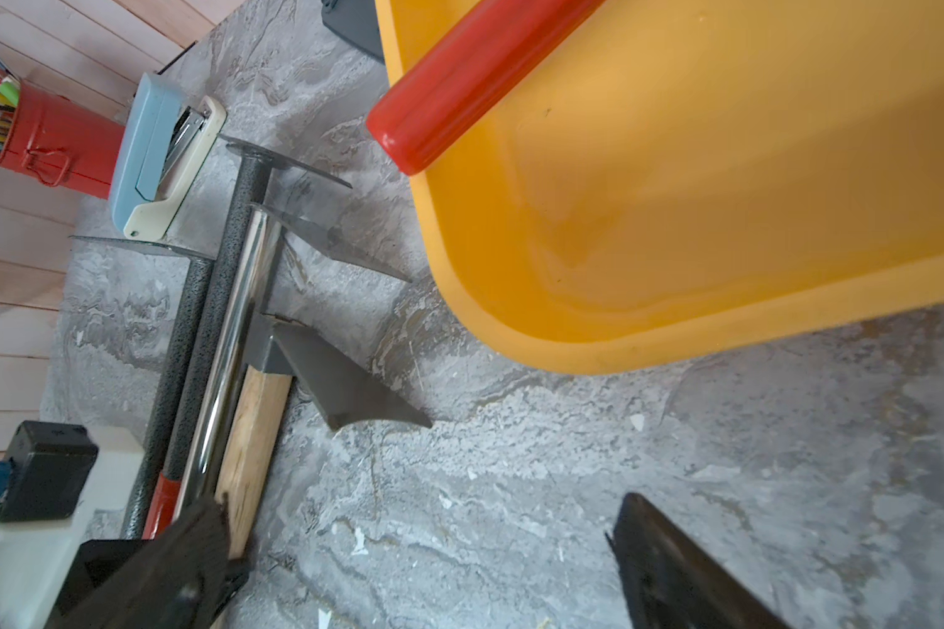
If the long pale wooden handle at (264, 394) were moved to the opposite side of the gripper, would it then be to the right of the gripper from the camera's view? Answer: yes
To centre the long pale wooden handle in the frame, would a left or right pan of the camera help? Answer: left
